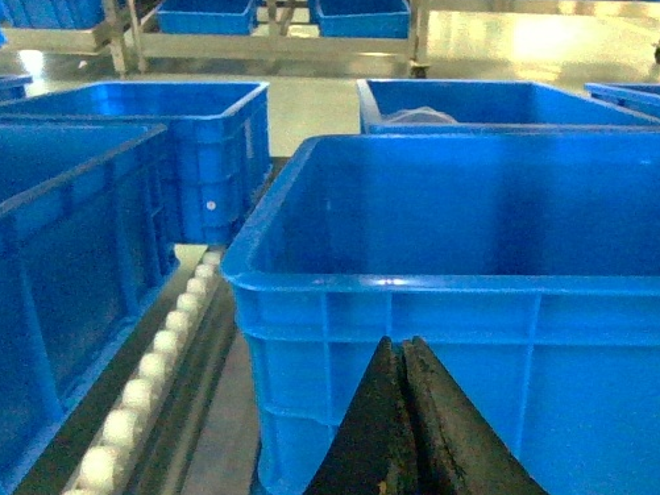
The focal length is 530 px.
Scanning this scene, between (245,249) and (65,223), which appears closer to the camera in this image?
(245,249)

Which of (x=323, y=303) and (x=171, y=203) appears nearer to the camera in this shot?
(x=323, y=303)

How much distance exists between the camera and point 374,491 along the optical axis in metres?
0.07

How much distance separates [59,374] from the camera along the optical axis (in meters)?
0.39

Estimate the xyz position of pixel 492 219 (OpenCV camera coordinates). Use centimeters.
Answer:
(17.0, -3.0, 55.0)

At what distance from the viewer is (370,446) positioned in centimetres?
7.2

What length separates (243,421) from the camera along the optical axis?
41.9 cm

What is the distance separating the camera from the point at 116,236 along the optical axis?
0.48 meters

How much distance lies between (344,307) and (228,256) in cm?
6.7

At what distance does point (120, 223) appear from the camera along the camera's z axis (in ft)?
1.57

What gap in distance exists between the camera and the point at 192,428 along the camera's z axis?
0.42 m

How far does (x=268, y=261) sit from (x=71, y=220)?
0.19 meters

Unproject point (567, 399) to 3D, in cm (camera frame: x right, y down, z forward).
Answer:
(11.3, 7.3, 24.9)

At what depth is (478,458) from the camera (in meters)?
0.07

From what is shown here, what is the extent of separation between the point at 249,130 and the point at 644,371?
665 millimetres

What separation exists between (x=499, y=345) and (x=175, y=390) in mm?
315

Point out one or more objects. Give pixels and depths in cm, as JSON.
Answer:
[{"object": "roller strip", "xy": [133, 392], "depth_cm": 43.3}]

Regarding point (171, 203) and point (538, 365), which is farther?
point (171, 203)
